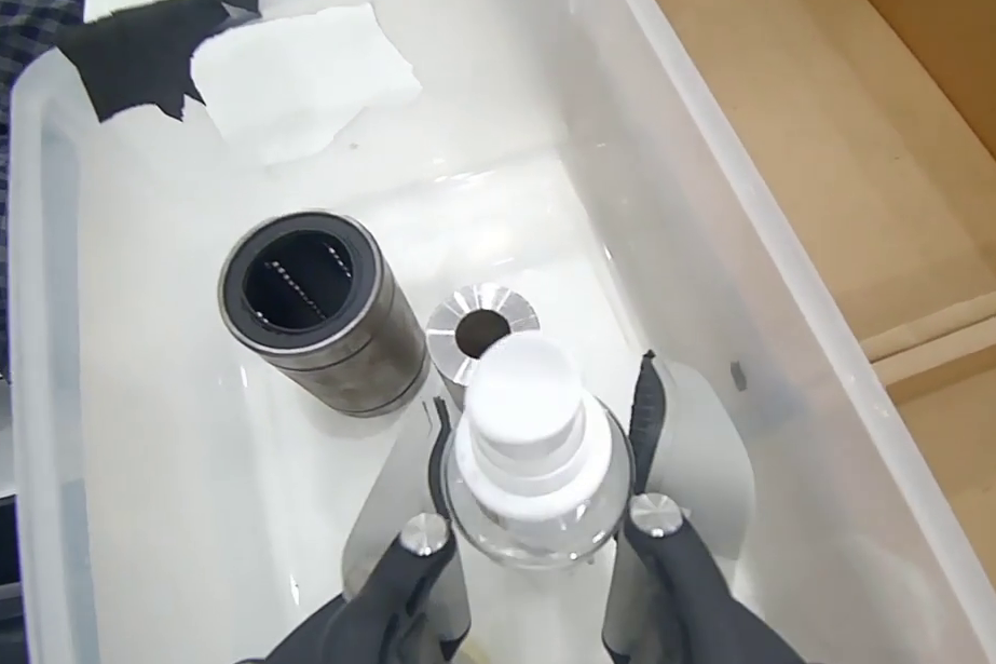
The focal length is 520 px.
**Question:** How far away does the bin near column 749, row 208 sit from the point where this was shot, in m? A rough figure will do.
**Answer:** 0.13 m.

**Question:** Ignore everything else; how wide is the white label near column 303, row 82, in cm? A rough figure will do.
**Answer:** 4 cm.

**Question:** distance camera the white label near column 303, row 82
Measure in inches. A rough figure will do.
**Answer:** 7 in.

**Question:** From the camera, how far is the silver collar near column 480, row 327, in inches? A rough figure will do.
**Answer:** 7 in.

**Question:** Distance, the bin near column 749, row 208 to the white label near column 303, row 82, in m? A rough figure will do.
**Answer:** 0.16 m.

